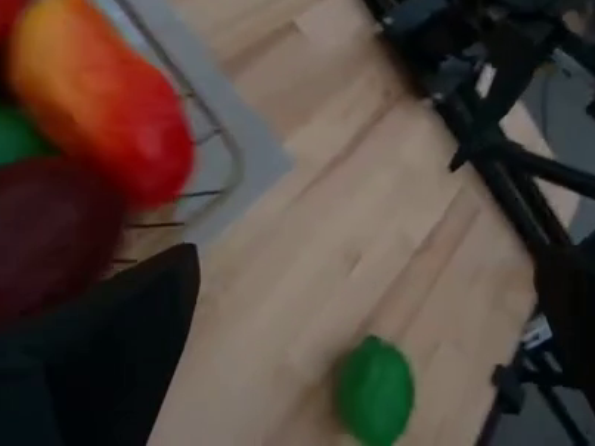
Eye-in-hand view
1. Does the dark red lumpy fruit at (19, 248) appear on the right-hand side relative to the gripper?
no
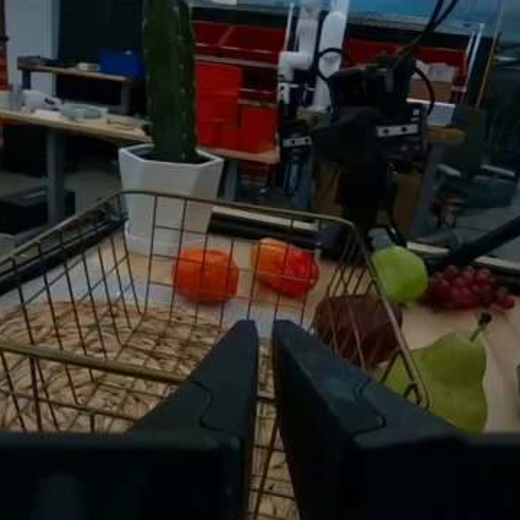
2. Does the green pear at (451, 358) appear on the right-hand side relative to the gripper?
yes
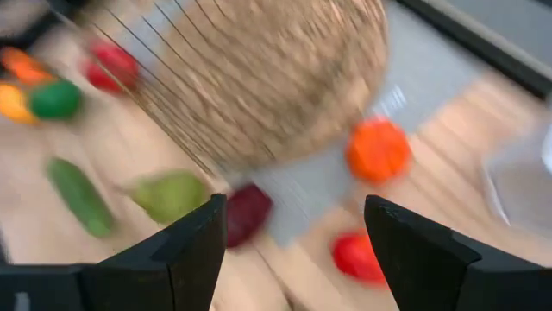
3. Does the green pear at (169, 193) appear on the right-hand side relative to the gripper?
no
